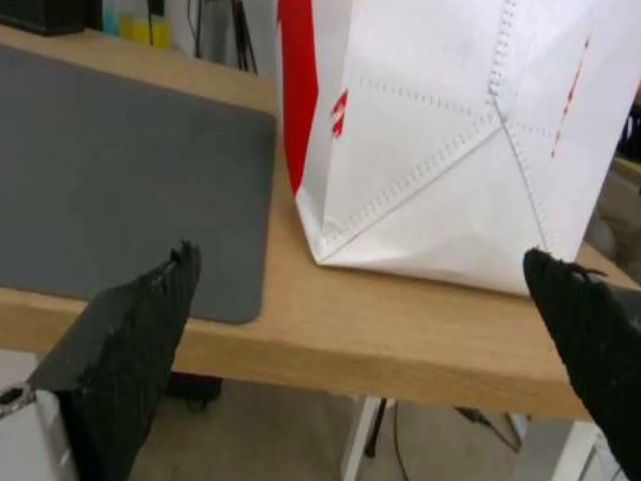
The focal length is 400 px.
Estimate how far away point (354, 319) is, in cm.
22.9
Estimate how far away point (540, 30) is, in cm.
23.5
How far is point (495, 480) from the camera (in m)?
1.230
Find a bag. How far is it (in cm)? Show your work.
Position in the image: (447, 130)
Edge pixels: (283, 130), (622, 130)
Size in pixels = 622 − 283 = 339 px
Physical size ≈ 22.8 cm
Distance from the camera = focal length × physical size / size in pixels = 400 × 22.8 / 339 = 26.9 cm
